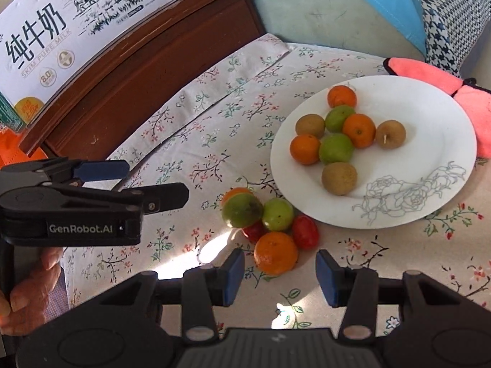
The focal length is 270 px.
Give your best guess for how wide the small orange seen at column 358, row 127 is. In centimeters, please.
Around 3 cm
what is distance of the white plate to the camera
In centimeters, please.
Around 21 cm
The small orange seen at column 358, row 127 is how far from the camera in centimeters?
Around 23 cm
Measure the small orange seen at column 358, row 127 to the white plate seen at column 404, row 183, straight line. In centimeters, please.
Around 7 cm
